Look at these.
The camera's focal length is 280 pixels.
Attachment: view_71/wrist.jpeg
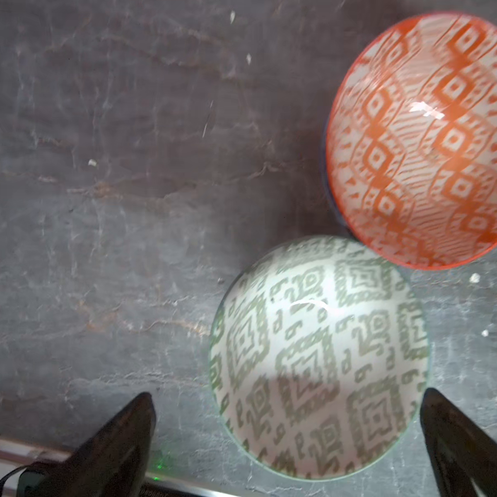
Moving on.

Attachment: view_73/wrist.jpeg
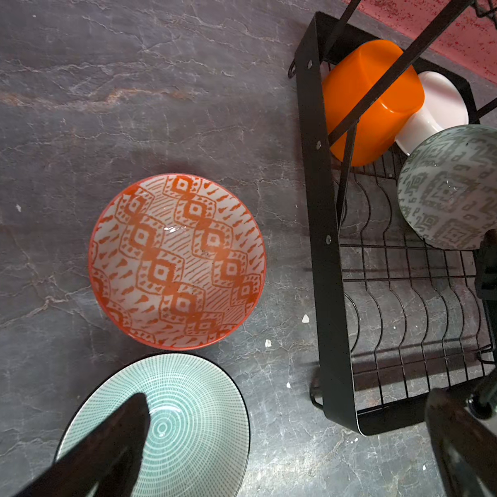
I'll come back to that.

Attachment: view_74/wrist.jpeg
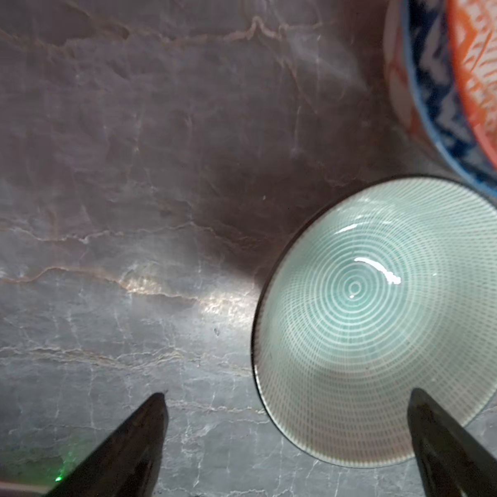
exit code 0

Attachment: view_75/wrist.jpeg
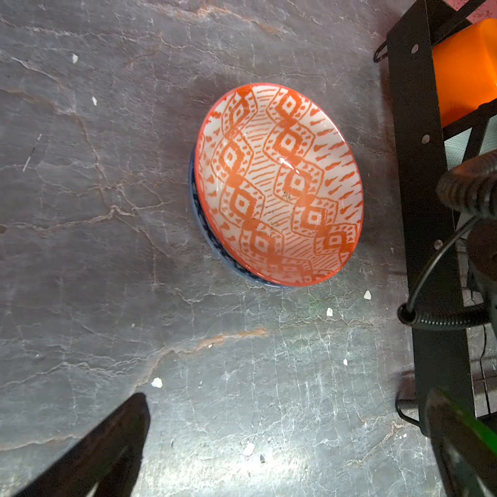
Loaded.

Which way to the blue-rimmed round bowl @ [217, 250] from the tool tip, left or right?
left
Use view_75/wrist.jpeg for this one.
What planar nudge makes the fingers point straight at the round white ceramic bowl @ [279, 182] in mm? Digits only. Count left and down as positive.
[+4, -31]
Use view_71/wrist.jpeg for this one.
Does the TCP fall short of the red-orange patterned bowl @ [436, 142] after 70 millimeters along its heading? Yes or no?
yes
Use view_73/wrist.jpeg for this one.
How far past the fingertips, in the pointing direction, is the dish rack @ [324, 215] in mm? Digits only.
200
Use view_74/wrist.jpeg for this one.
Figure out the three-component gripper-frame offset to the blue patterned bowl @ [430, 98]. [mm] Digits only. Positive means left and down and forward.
[-44, -87, +31]
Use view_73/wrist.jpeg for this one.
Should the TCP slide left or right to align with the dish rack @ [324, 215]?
right
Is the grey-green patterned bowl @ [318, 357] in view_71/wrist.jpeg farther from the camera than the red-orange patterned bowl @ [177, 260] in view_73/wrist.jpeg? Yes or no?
no
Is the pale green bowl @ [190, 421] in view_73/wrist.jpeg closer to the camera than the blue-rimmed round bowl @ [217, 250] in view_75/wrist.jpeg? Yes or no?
no
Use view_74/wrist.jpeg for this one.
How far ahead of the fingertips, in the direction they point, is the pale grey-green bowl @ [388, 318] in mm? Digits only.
59
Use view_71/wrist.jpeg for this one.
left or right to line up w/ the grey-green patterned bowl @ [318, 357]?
right
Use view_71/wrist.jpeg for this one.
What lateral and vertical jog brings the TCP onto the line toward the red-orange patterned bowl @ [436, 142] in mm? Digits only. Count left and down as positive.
[-101, -62]
